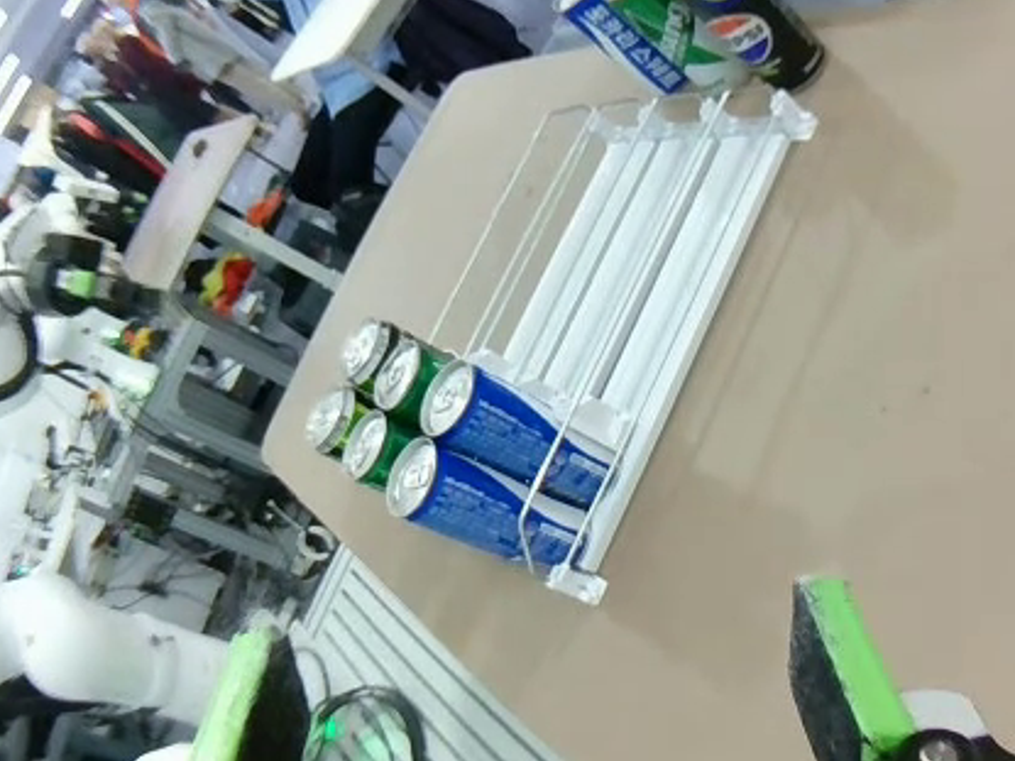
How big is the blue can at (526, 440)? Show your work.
Actual size: about 13.1 cm
Edges: (429, 392), (604, 479)
Apparent size = sqrt((604 - 429)^2 + (479 - 392)^2) = 195 px
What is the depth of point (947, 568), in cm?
41.7
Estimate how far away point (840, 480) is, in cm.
48.7
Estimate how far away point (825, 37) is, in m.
0.659
